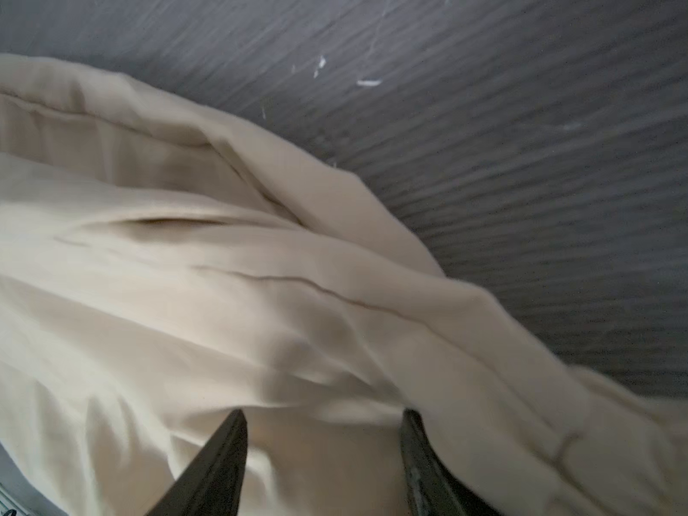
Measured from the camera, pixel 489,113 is 7.5 cm away.
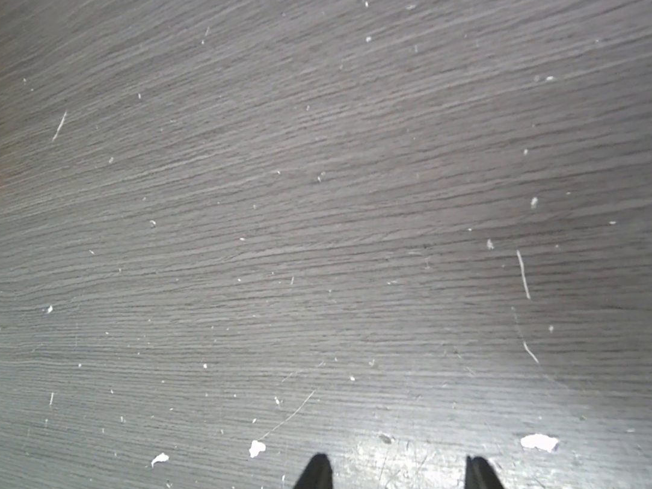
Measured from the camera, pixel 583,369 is 12.5 cm away.
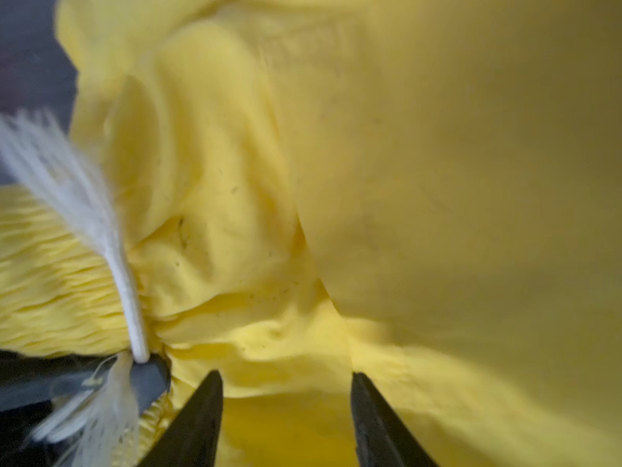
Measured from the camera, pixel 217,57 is 9.2 cm away.
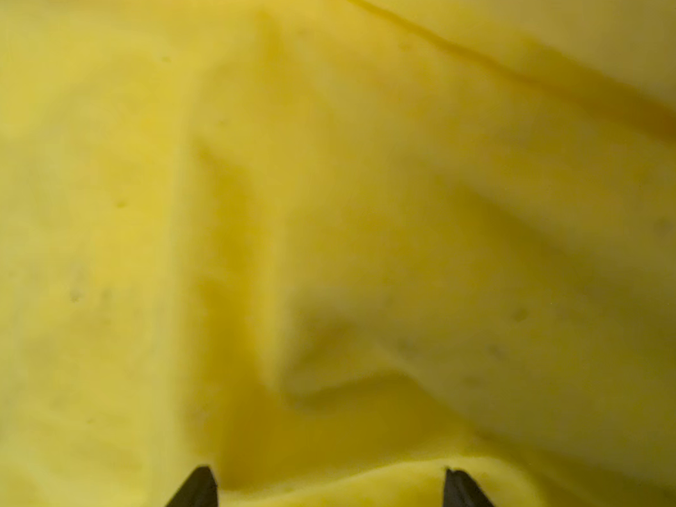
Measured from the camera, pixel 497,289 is 10.0 cm away.
